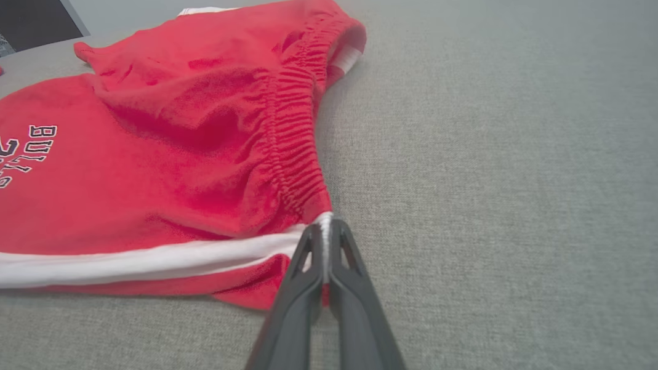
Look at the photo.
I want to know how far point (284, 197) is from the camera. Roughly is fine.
Approximately 12 cm.
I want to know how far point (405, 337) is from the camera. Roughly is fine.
Approximately 11 cm.
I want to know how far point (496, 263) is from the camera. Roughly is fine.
Approximately 12 cm.
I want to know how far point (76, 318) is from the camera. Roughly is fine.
Approximately 13 cm.
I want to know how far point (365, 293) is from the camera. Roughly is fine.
Approximately 7 cm.
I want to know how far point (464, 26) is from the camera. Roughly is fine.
Approximately 25 cm.
